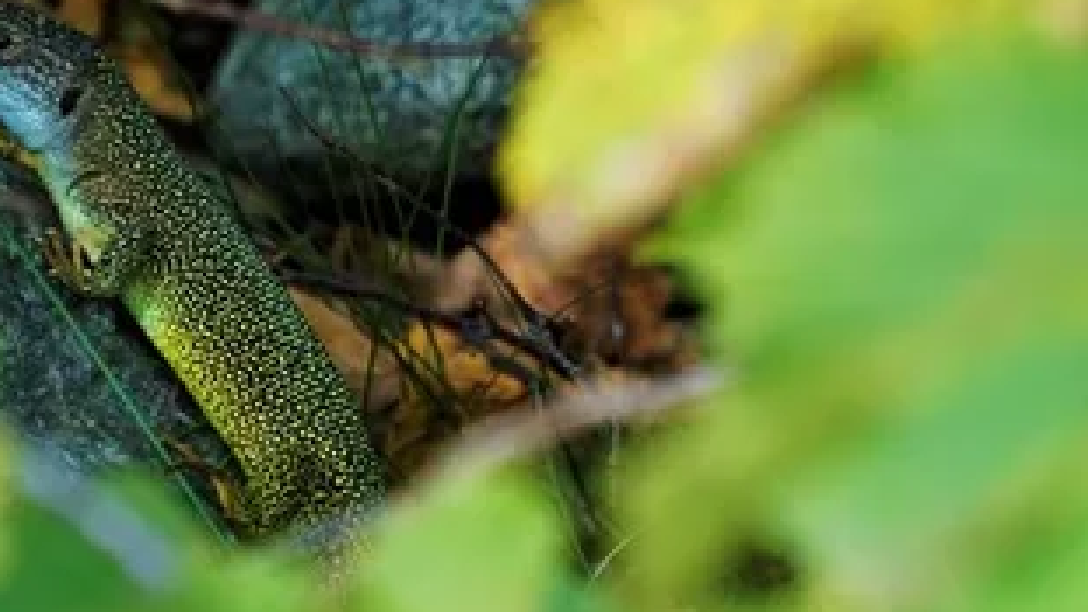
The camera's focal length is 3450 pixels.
Of the two, the lizard at (169, 260) and the green leaf at (942, 302), the one nearest the camera is the green leaf.
